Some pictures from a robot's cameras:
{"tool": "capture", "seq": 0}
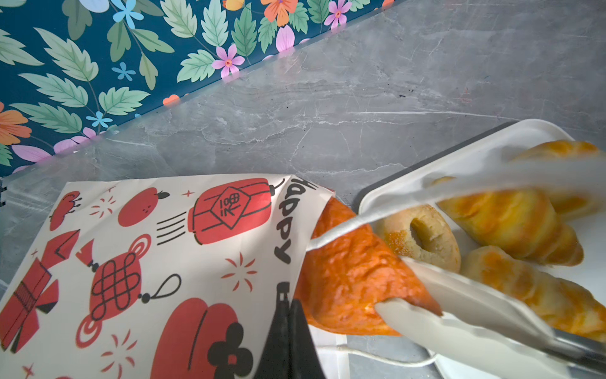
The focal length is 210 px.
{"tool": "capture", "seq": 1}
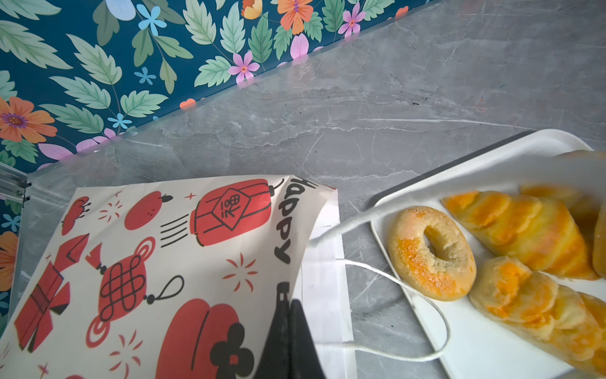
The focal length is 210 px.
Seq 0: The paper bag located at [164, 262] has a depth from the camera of 15.5 cm.
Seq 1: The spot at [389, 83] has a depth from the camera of 37.5 cm.
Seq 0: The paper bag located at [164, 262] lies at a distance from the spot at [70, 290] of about 8.6 cm.
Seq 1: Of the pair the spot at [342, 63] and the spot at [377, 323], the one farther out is the spot at [342, 63].
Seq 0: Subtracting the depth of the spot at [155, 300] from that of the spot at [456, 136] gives 17.0 cm.
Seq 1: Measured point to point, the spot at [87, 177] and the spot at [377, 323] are 49.1 cm apart.
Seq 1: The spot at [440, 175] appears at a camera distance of 28.6 cm.
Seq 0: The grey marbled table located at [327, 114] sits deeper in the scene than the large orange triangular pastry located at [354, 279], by 20.3 cm.
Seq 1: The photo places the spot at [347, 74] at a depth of 39.5 cm.
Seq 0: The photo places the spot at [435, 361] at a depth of 21.5 cm.
